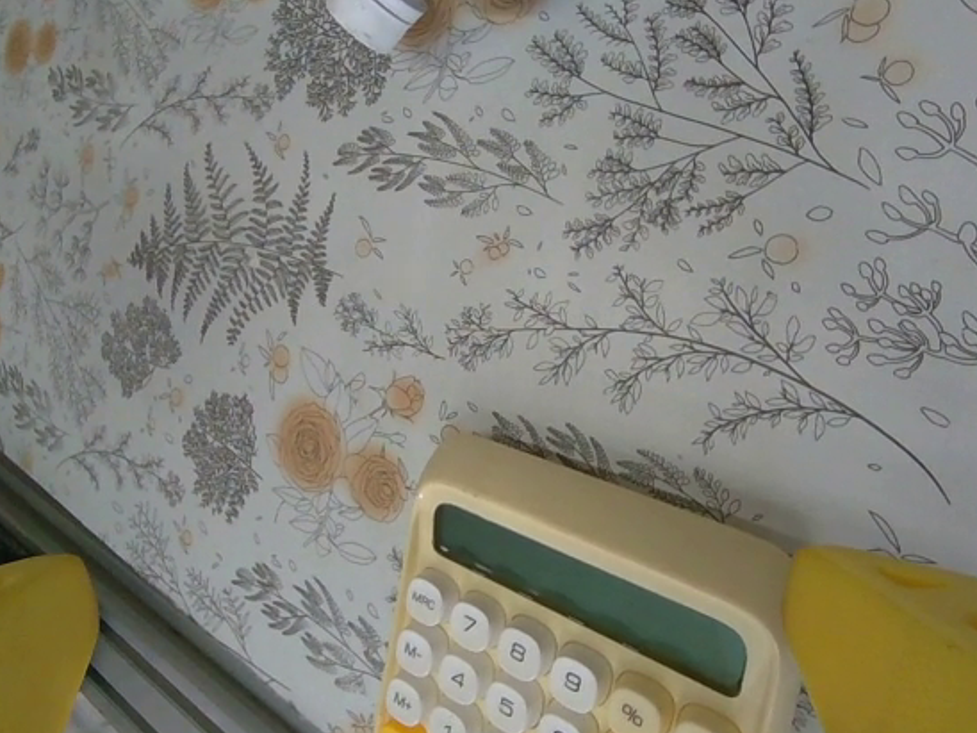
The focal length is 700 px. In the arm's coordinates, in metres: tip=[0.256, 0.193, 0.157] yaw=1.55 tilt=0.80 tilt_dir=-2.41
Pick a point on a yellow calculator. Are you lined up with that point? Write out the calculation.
Yellow calculator: pixel (569, 607)
Where the gripper would land if it went straight down: (710, 477)
Offset right in the picture ≈ -0.039 m
Offset up in the picture ≈ -0.039 m
Picture right, in the arm's axes = (cos(yaw), sin(yaw)) = (cos(1.55), sin(1.55)) = (0.021, 1.000)
Picture up, in the arm's axes = (-sin(yaw), cos(yaw)) = (-1.000, 0.021)
Move = offset right × picture right + offset up × picture up = -0.039 × (0.021, 1.000) + (-0.039) × (-1.000, 0.021) = (0.038, -0.040) m
New position = tip + move = (0.256, 0.193) + (0.038, -0.040) = (0.294, 0.153) m
Length of the move = √(0.038² + (-0.040)²) = 0.055 m
Lined up (within 0.02 m)? 0.055 ≥ 0.02, so no
